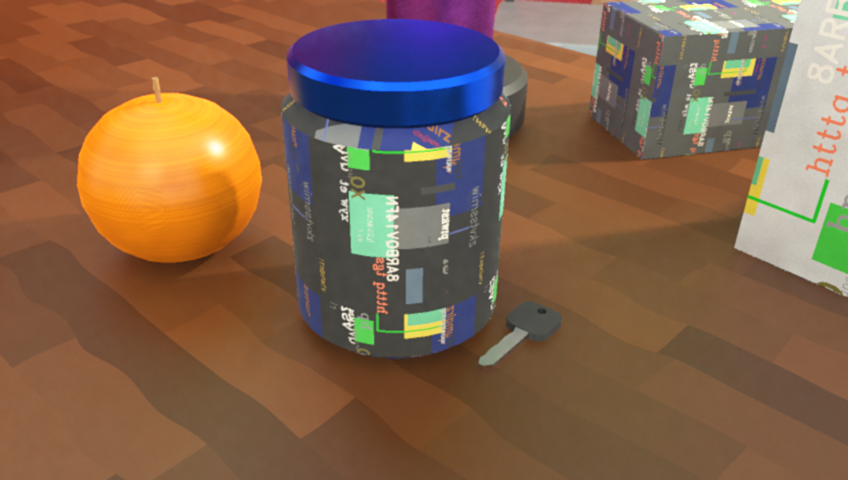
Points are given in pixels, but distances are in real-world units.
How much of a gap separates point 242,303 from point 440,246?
102 millimetres

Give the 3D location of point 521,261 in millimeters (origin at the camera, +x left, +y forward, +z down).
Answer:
(-44, 344, 10)

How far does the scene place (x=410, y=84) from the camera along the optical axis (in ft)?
0.750

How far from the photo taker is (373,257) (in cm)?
25.5

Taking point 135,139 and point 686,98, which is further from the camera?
point 686,98

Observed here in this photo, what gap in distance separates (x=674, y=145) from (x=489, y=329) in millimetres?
201

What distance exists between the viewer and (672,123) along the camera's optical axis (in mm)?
429

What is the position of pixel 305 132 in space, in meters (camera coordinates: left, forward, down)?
(0.038, 0.245, -0.035)

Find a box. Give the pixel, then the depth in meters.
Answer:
(689, 73), 0.415 meters

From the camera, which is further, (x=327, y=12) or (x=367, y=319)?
(x=327, y=12)

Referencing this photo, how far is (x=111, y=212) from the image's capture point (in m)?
0.302

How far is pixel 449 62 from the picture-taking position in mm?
245

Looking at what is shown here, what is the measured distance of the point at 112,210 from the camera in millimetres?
301

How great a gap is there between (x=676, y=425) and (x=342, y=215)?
0.133 metres

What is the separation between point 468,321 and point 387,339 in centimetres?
3.1

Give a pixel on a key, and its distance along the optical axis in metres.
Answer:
(523,328), 0.297 metres

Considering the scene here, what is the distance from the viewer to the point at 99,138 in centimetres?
30.4

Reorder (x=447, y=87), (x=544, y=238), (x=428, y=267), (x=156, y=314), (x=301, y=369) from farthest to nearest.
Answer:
(x=544, y=238)
(x=156, y=314)
(x=301, y=369)
(x=428, y=267)
(x=447, y=87)

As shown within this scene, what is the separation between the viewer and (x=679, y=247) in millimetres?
357
